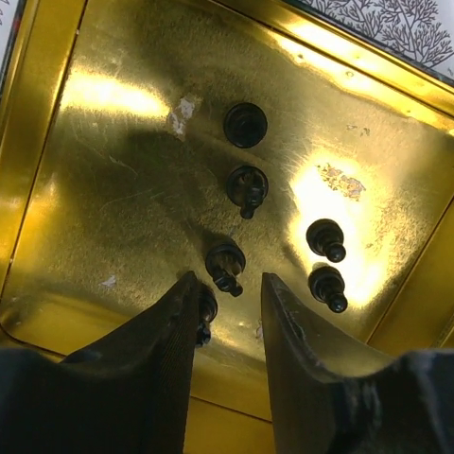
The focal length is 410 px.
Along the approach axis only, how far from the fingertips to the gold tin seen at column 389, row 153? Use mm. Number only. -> 55
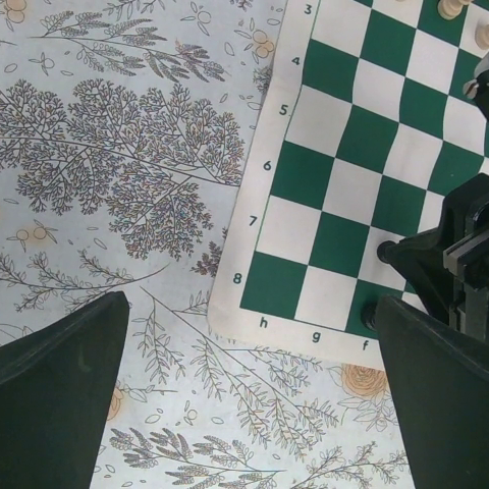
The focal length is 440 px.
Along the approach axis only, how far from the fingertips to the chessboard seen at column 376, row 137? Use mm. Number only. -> 171
